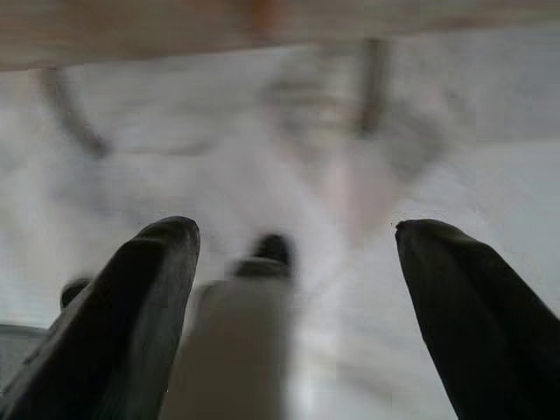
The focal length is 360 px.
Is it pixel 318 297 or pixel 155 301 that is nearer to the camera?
pixel 155 301

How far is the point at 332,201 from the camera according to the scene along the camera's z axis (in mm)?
647

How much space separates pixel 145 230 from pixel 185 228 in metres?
0.011

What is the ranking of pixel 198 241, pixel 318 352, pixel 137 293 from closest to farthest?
pixel 137 293, pixel 198 241, pixel 318 352

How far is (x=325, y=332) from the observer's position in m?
0.640

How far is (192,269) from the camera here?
0.101 m

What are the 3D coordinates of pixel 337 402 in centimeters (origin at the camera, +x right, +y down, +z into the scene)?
(11.0, 35.8, 63.8)

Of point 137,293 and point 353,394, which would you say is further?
point 353,394

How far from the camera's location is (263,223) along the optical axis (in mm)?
640

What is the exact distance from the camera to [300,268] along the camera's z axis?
64.1 centimetres

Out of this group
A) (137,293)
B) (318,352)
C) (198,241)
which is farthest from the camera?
(318,352)

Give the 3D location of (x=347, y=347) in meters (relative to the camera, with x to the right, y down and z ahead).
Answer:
(0.129, 0.259, 0.641)

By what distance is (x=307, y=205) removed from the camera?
0.645 metres

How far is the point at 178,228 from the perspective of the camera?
90 mm

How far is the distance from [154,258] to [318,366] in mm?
639

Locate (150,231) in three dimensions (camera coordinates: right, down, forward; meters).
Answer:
(-0.031, 0.006, 0.086)

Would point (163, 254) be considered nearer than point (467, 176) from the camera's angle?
Yes

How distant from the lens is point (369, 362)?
64.3 cm

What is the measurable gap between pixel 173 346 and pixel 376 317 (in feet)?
2.043

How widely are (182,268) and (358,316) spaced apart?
613 millimetres

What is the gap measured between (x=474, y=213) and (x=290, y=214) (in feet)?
1.159

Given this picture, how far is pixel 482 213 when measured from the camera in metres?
0.666

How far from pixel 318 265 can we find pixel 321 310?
0.082 m
